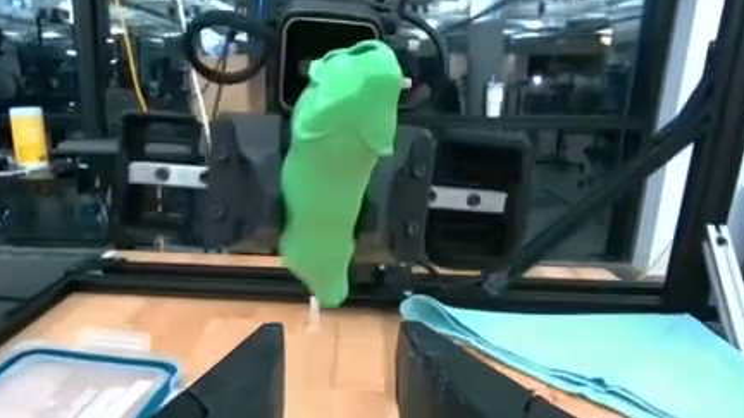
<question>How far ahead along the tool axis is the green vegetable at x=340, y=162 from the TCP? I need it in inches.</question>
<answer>2.0</answer>
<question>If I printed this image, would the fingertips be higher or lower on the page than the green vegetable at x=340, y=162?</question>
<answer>lower</answer>
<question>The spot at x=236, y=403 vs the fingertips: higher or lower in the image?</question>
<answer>lower</answer>
